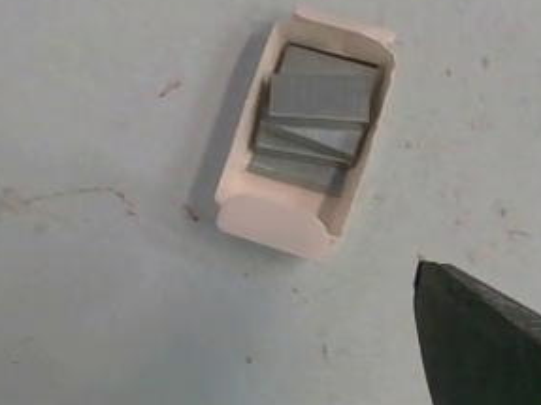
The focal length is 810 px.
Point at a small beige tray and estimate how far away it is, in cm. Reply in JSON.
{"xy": [281, 215], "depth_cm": 20.6}
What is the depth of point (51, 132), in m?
0.23
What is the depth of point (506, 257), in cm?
21.3
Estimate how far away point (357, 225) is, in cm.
21.9
